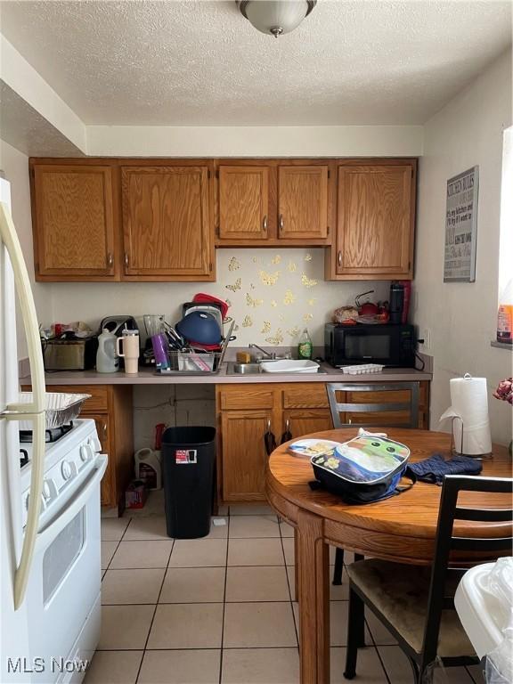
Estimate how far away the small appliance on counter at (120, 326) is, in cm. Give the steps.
Edge pixels: (98, 327), (137, 324)
True size ≈ 26.9 cm
Size in pixels = sqrt((137 - 98)^2 + (327 - 324)^2) = 39 px
Focal length ≈ 490 px
Distance from the camera = focal length * true size / size in pixels = 490 * 26.9 / 39 = 338.0 cm
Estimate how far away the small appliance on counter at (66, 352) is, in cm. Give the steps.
Edge pixels: (42, 354), (96, 352)
True size ≈ 34.3 cm
Size in pixels = sqrt((96 - 42)^2 + (354 - 352)^2) = 54 px
Distance from the camera = focal length * true size / size in pixels = 490 * 34.3 / 54 = 311.2 cm
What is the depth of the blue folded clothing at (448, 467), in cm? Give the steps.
Edge pixels: (406, 468), (482, 470)
True size ≈ 25.2 cm
Size in pixels = sqrt((482 - 406)^2 + (470 - 468)^2) = 76 px
Distance from the camera = focal length * true size / size in pixels = 490 * 25.2 / 76 = 162.5 cm
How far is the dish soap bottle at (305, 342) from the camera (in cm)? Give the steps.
Edge pixels: (305, 328), (305, 359)
True size ≈ 22.1 cm
Size in pixels = 359 - 328 = 31 px
Distance from the camera = focal length * true size / size in pixels = 490 * 22.1 / 31 = 349.3 cm
